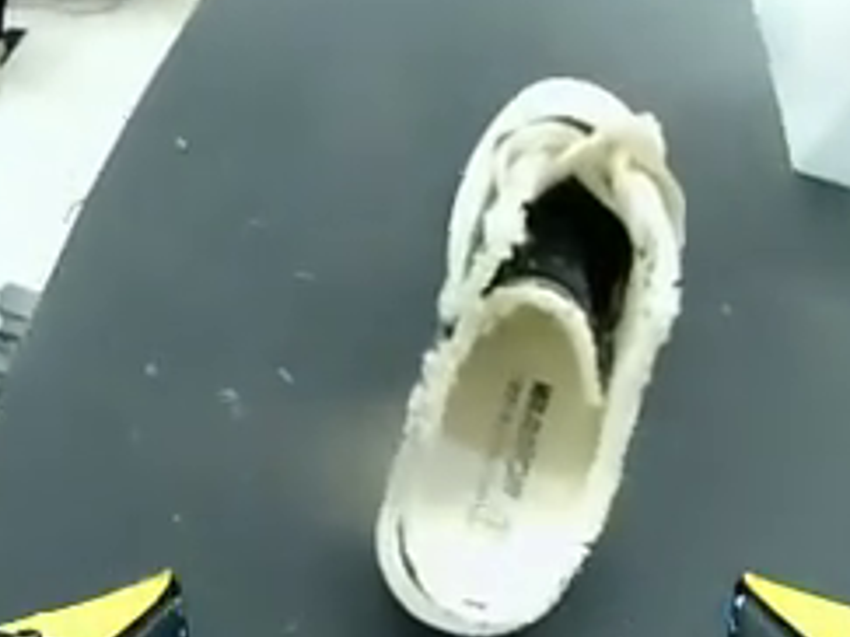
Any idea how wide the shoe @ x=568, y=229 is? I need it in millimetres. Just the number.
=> 72
